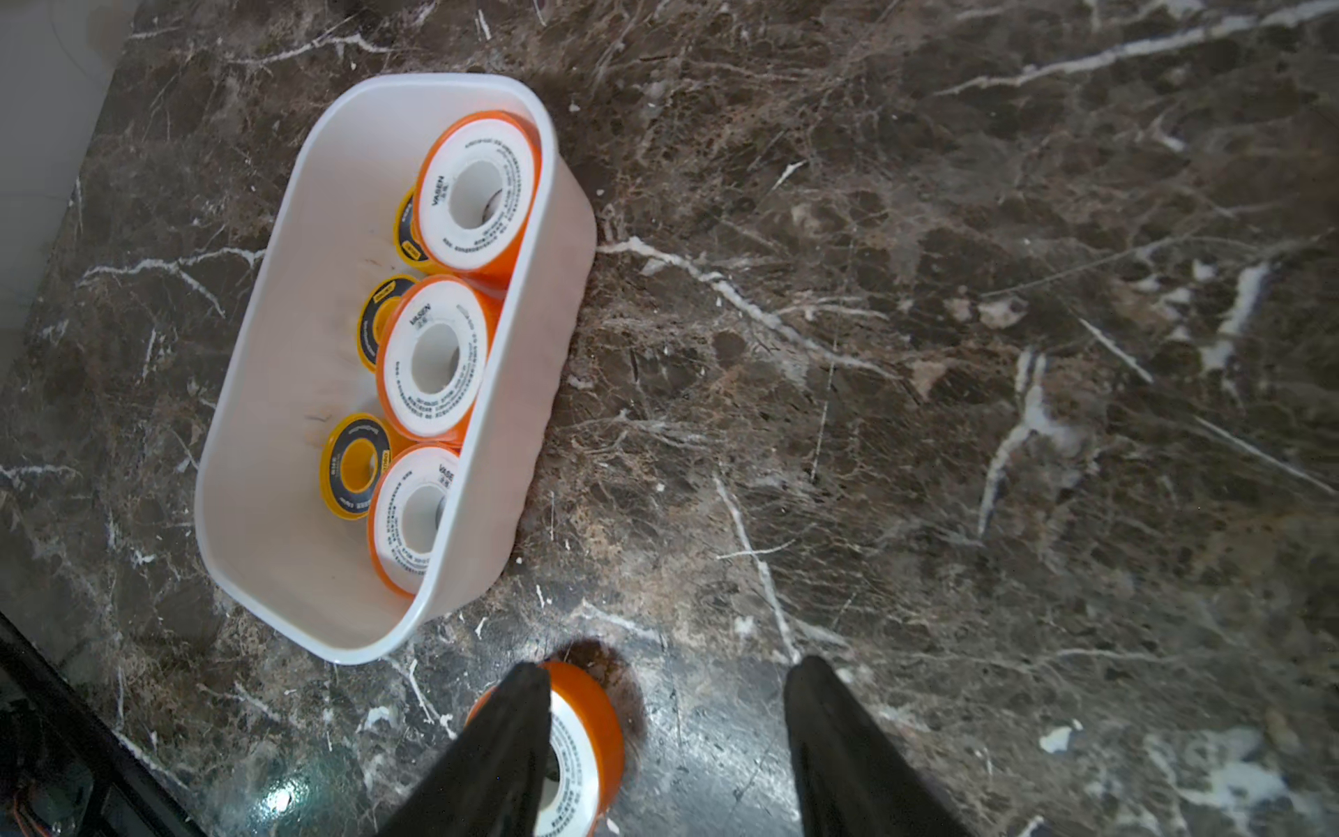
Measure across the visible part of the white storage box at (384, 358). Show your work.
Actual size ≈ 16.6 cm
Endpoints: (245, 317), (550, 409)
Apparent size = √((550 - 245)² + (409 - 317)²) = 319 px
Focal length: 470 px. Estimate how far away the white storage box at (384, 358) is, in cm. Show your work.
Depth = focal length · actual size / apparent size = 470 · 16.6 / 319 = 24.5 cm
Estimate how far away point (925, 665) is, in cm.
18.2
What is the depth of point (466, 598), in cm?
21.5
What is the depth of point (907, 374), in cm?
19.8
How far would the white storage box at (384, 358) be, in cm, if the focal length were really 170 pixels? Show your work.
Depth = focal length · actual size / apparent size = 170 · 16.6 / 319 = 8.8 cm
